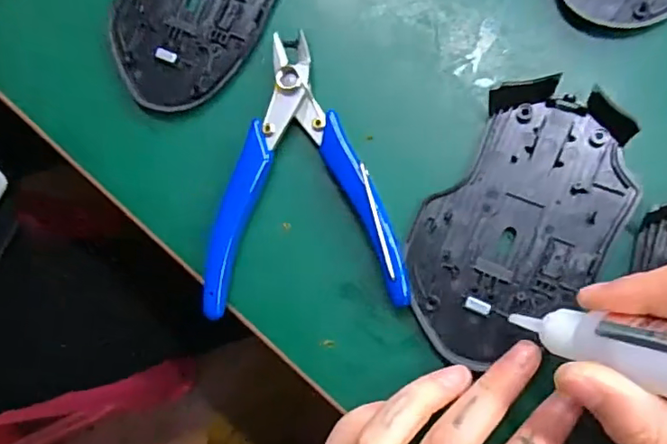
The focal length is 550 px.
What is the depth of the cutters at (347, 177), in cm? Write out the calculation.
Edges: (276, 33), (405, 306)
Actual size ≈ 13.3 cm
Apparent size = sqrt((405 - 276)^2 + (306 - 33)^2) = 302 px
Distance = focal length * actual size / apparent size = 550 * 13.3 / 302 = 24.2 cm
